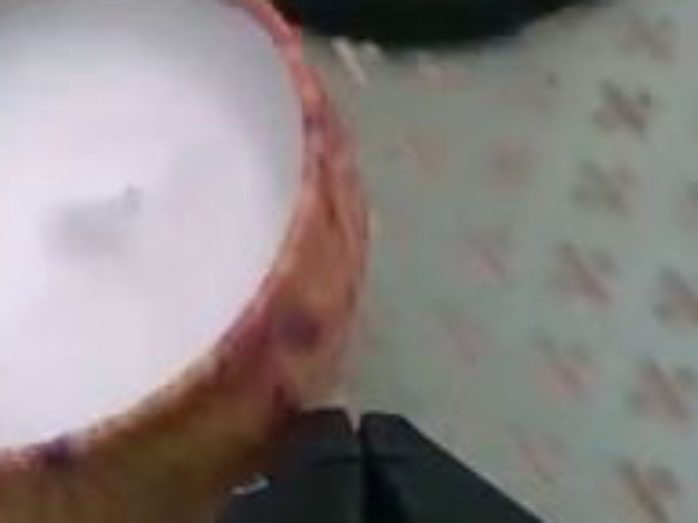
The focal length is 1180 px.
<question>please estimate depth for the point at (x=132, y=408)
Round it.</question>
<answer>roughly 4 in</answer>
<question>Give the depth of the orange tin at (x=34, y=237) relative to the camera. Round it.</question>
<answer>roughly 5 in</answer>
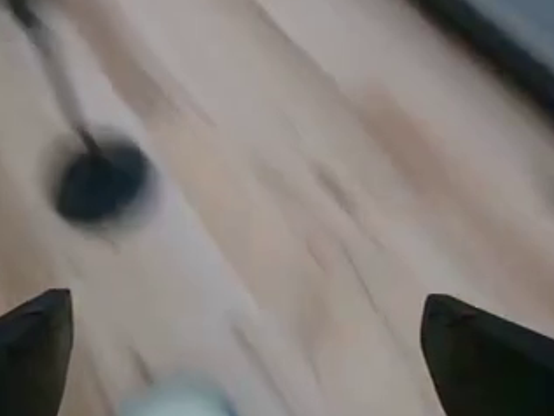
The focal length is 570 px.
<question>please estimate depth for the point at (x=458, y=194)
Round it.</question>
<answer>roughly 14 in</answer>
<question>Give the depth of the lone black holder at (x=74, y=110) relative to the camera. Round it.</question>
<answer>roughly 15 in</answer>
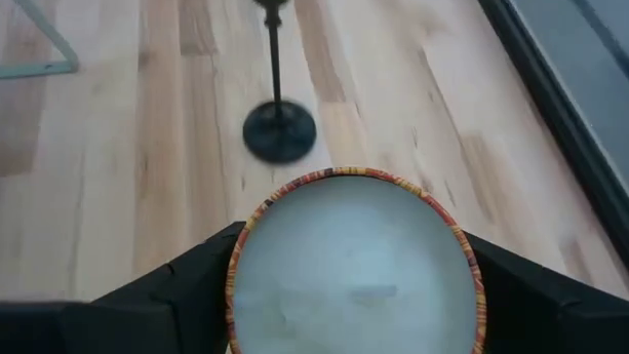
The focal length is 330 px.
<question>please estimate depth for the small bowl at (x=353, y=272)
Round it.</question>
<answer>roughly 3 in</answer>
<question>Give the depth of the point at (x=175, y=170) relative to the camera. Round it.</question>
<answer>roughly 12 in</answer>
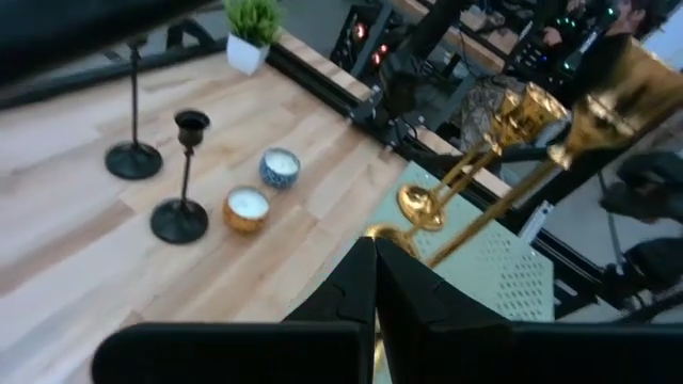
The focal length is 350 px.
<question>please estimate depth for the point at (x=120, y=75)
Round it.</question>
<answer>roughly 23 in</answer>
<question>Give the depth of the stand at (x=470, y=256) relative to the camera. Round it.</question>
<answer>roughly 17 in</answer>
